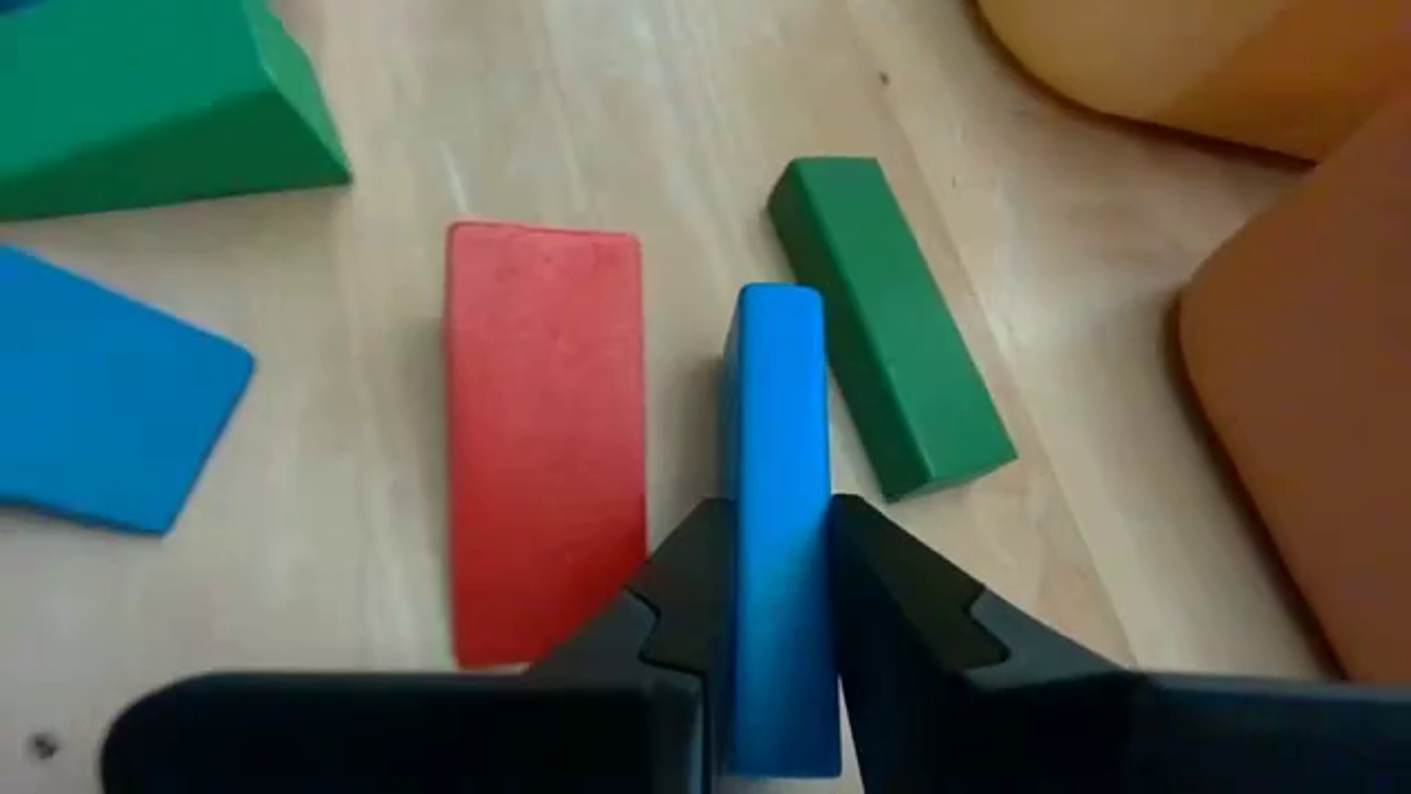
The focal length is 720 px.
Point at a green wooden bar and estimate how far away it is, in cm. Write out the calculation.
Pixel: (887, 320)
Edges: (809, 160), (955, 484)
Size in pixels = sqrt((955 - 809)^2 + (484 - 160)^2) = 355 px
Physical size ≈ 7.4 cm
Depth = focal length * physical size / size in pixels = 720 * 7.4 / 355 = 15.0 cm
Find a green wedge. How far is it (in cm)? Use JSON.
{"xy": [153, 100], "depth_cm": 10.4}
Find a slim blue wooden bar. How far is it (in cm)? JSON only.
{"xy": [777, 398], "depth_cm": 11.1}
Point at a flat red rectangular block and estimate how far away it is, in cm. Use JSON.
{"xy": [543, 442], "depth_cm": 10.3}
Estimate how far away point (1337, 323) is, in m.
0.15
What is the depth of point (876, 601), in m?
0.08
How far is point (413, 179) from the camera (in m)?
0.13
